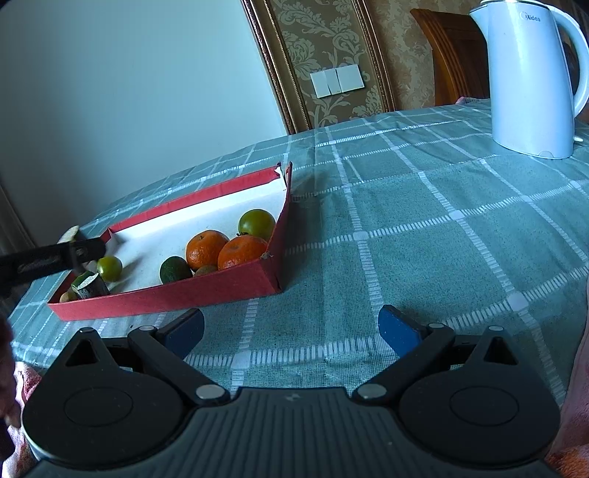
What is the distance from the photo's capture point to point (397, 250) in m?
0.20

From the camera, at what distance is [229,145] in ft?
2.97

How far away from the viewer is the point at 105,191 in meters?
0.88

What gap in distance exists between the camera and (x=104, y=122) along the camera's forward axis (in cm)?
75.5

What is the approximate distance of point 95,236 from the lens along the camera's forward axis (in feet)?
1.71

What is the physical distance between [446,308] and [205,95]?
93.5cm

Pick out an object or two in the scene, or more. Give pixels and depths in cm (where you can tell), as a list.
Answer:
- white electric kettle (530, 77)
- dark green fruit (175, 268): 22.5 cm
- green checked cloth (423, 228): 21.4 cm
- green tomato (110, 267): 28.8 cm

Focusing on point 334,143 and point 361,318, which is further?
point 334,143

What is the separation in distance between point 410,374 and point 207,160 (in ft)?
3.19

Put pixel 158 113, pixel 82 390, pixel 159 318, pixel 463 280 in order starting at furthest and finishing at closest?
pixel 158 113, pixel 159 318, pixel 463 280, pixel 82 390

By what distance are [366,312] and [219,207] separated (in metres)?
0.26

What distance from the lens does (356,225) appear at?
0.25 metres

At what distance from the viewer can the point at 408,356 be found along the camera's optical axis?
0.07m

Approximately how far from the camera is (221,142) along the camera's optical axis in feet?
2.93

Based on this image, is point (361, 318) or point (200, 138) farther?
point (200, 138)

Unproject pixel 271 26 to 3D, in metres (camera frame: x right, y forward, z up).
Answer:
(-0.064, 0.655, 0.679)

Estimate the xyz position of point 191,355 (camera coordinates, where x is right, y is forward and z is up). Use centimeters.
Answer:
(-7.1, 17.6, -7.8)

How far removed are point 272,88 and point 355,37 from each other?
1.151 ft
